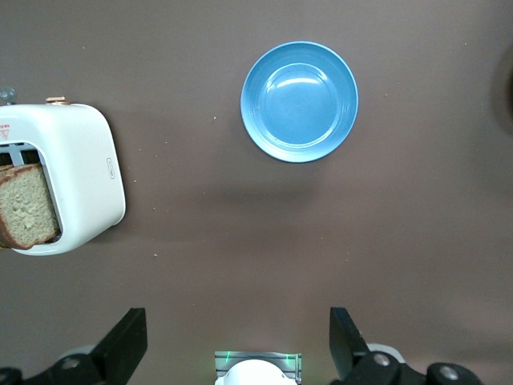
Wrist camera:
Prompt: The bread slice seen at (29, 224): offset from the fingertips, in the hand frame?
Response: Left by 30.7 centimetres, up by 0.1 centimetres, forward by 26.0 centimetres

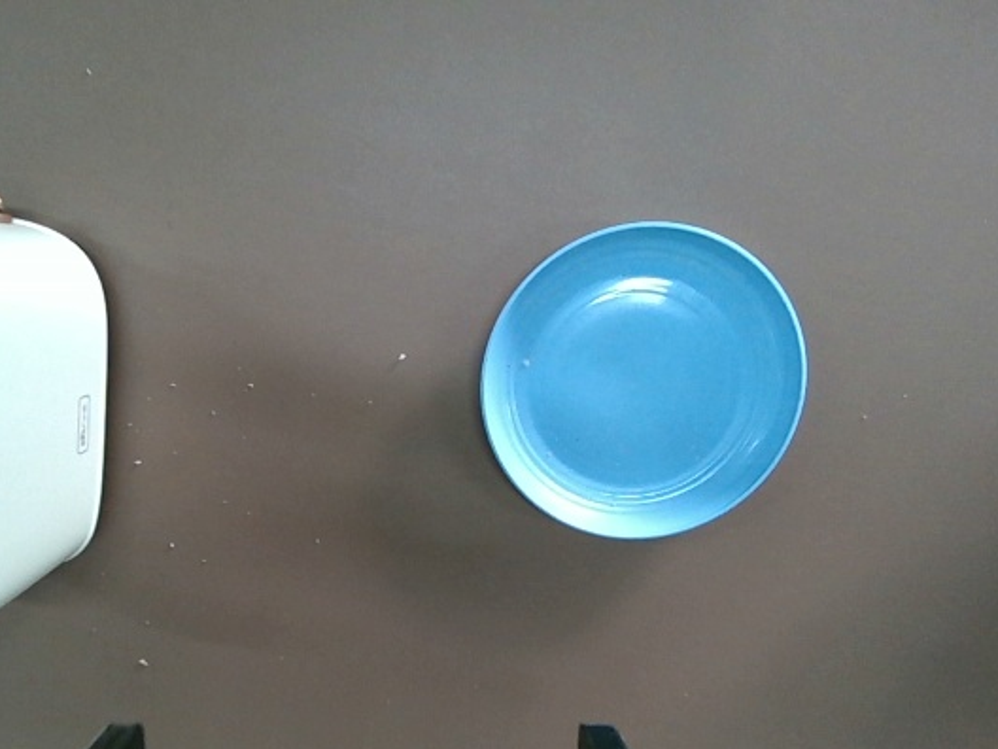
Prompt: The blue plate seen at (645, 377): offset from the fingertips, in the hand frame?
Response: Right by 16.0 centimetres, up by 8.9 centimetres, forward by 31.5 centimetres

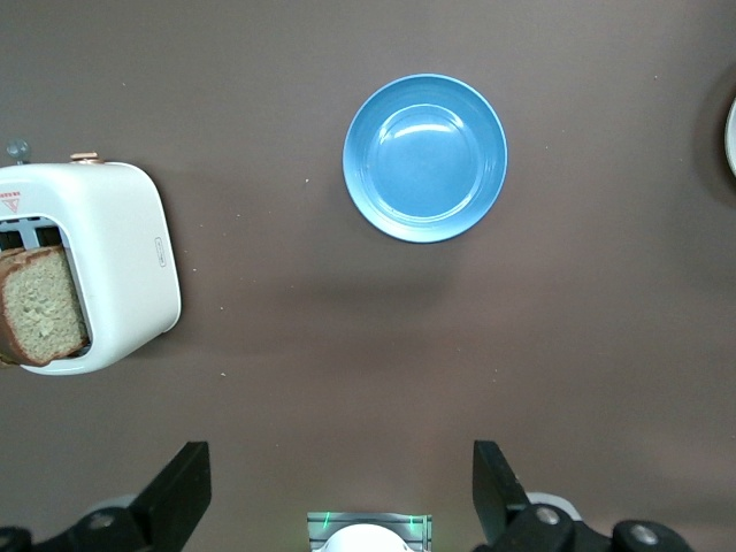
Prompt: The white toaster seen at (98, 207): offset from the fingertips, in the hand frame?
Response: Left by 27.7 centimetres, up by 11.2 centimetres, forward by 30.9 centimetres

